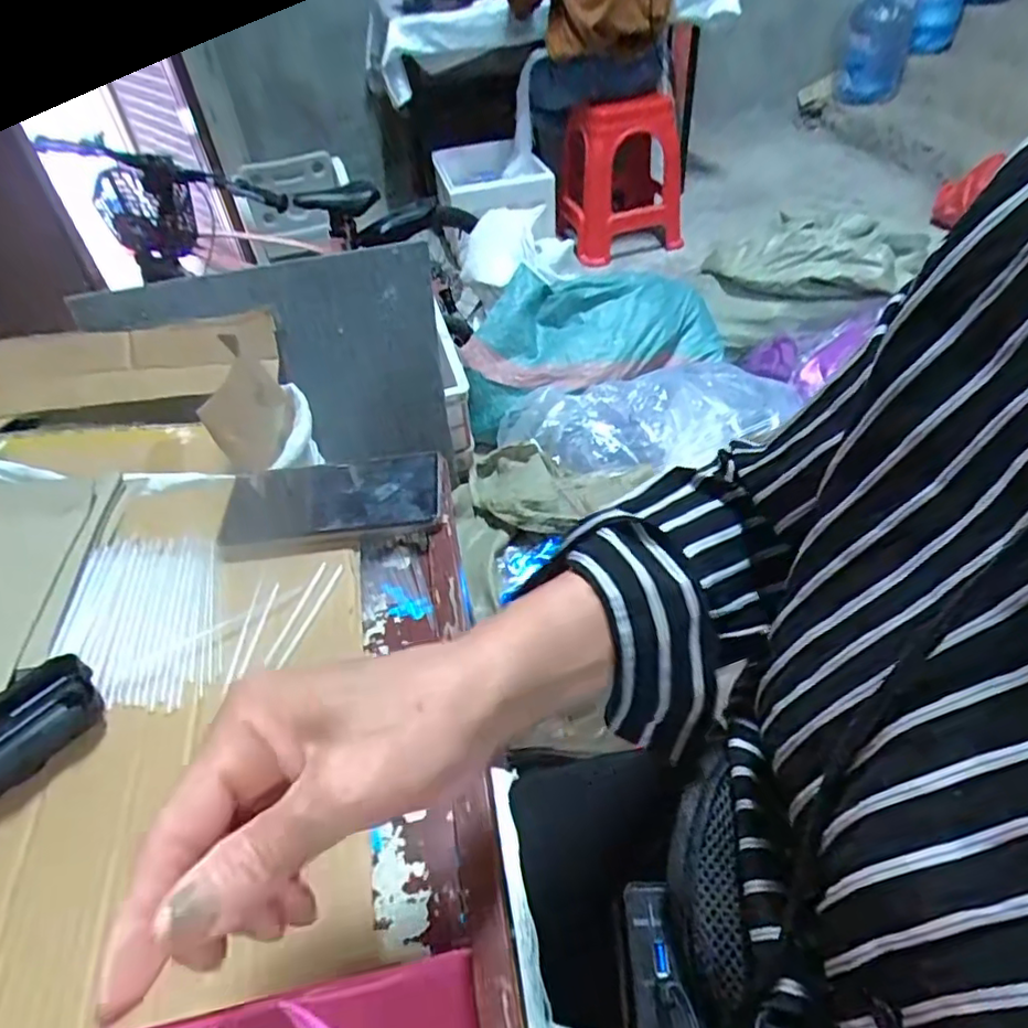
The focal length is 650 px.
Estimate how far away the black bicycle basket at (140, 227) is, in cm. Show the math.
Edges: (146, 155), (145, 284)
Physical size ≈ 27.6 cm
Size in the image = √((146 - 145)² + (284 - 155)²) = 129 px
Distance from the camera = focal length × physical size / size in the image = 650 × 27.6 / 129 = 139.1 cm
